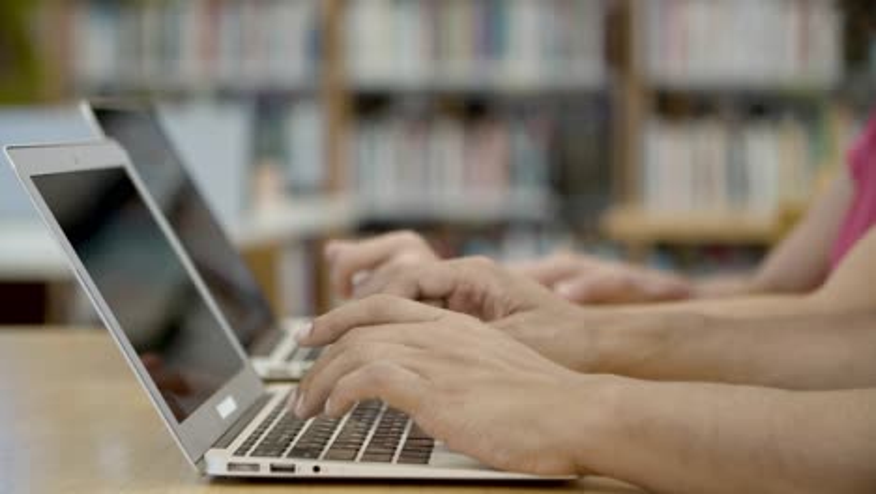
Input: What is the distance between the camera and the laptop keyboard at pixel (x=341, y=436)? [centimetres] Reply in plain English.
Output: Along the camera's viewing axis, the laptop keyboard at pixel (x=341, y=436) is 126.1 centimetres out.
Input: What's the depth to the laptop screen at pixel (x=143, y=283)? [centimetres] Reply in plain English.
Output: The distance from the camera to the laptop screen at pixel (x=143, y=283) is 130.3 centimetres.
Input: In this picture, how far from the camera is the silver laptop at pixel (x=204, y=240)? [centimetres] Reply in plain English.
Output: From the viewpoint of this photo, the silver laptop at pixel (x=204, y=240) is 155.5 centimetres away.
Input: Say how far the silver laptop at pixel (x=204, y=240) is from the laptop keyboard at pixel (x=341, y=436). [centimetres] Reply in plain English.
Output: Between the silver laptop at pixel (x=204, y=240) and the laptop keyboard at pixel (x=341, y=436), the distance is 33.1 centimetres.
